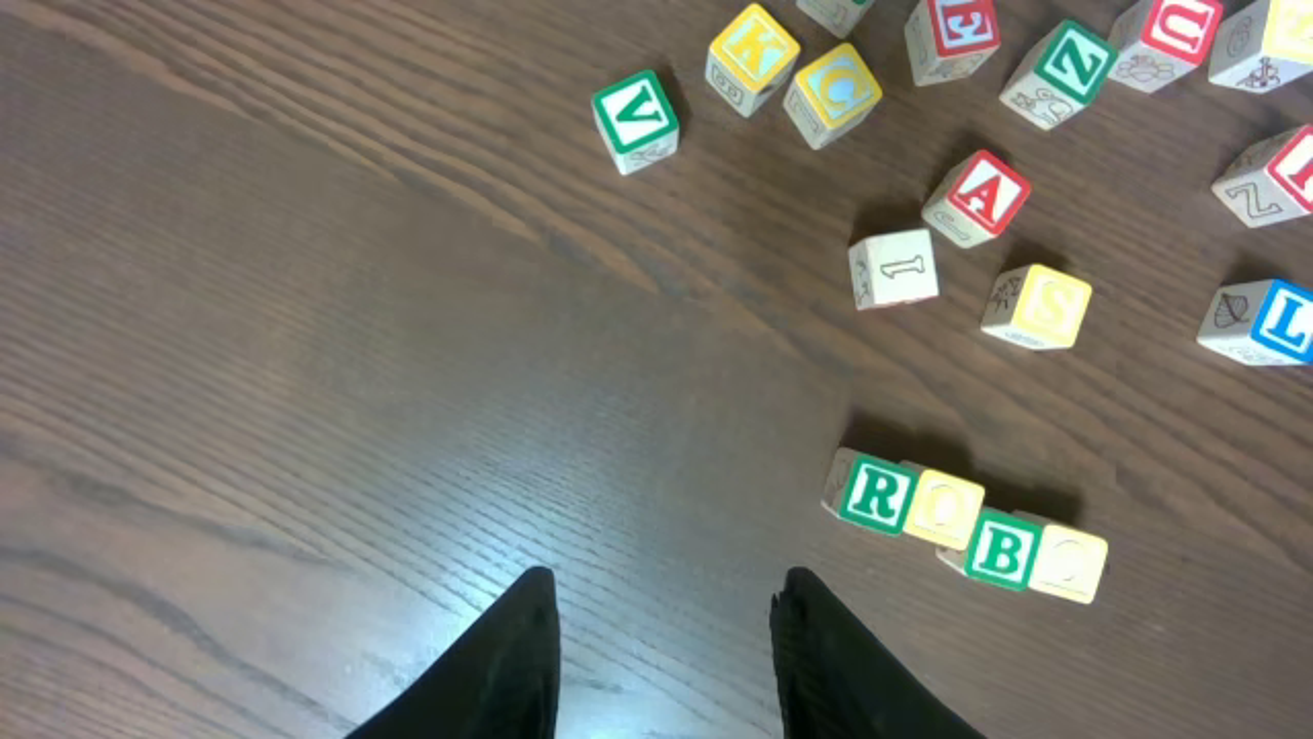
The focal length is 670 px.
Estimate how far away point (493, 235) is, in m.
0.322
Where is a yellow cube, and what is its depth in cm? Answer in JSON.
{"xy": [1037, 306], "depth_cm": 29.3}
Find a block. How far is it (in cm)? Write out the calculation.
Location: (1051, 91)
Edge pixels: (1028, 55), (1095, 99)
Size in the image = sqrt((1095 - 1028)**2 + (99 - 55)**2) = 80 px
Real size ~ 3.5 cm
Distance from the camera = focal length * real size / size in the image = 670 * 3.5 / 80 = 29.3 cm
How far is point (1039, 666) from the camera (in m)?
0.323
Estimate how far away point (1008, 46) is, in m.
0.324
